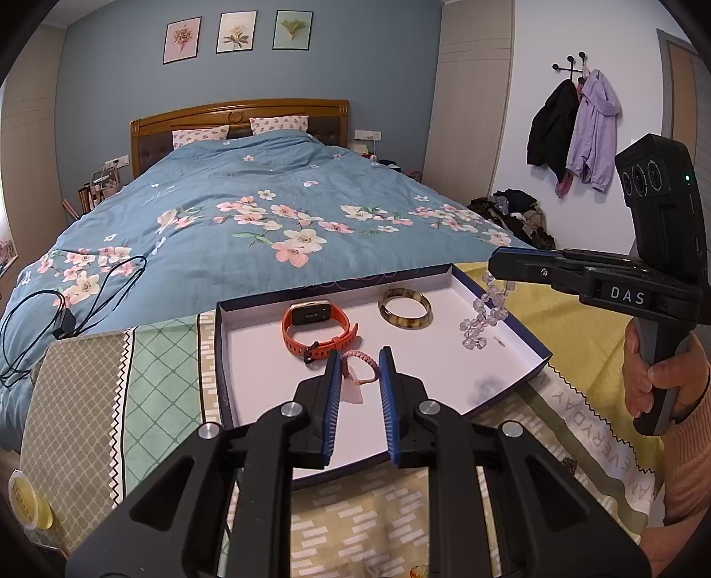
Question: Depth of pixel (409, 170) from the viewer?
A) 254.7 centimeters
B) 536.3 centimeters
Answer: A

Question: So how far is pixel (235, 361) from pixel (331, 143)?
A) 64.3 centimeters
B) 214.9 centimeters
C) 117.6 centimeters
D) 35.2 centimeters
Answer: B

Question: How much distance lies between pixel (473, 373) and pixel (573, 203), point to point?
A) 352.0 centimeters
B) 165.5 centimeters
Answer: B

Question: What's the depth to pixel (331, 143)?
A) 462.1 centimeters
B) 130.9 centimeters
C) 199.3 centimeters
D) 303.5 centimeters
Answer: C

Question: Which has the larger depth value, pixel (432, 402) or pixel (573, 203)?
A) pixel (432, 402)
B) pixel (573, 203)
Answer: B

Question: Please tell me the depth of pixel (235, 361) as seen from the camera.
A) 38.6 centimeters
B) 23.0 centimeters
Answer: B

